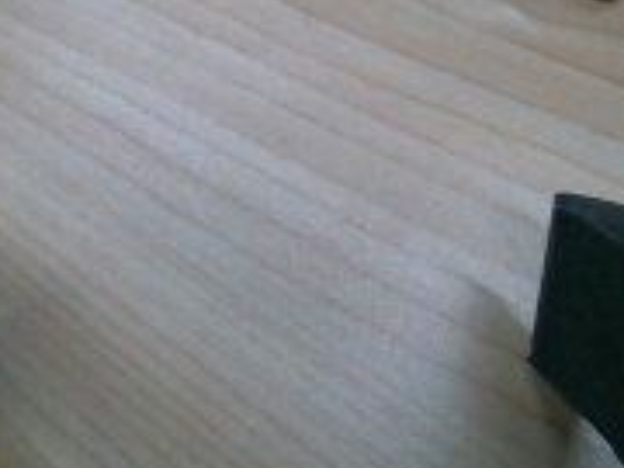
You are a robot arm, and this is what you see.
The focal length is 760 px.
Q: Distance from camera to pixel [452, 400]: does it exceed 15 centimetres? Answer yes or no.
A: No.
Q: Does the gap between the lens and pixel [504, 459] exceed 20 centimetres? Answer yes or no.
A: No.
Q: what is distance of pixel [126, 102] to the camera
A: 12.3 centimetres.
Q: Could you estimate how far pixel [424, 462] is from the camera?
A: 10.7 centimetres.
